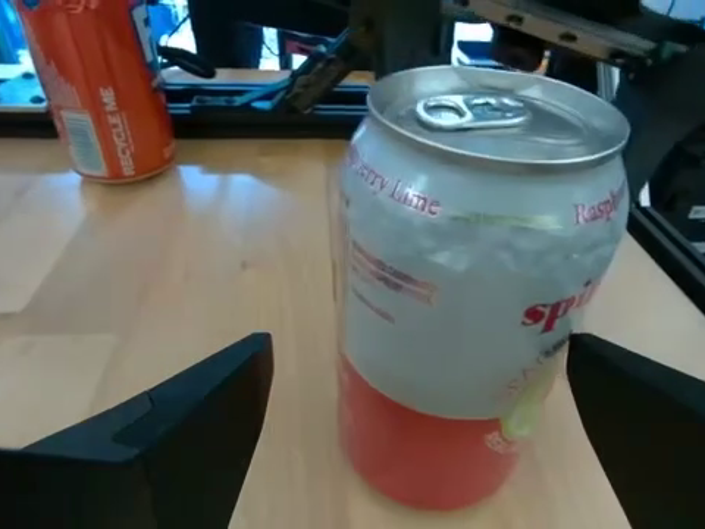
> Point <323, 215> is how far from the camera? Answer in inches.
11.5
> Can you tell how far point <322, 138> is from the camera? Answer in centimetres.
38.1
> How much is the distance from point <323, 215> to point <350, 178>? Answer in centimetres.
19.1
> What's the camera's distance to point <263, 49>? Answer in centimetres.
69.5
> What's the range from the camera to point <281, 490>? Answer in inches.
6.2
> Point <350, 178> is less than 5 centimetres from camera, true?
Nope.
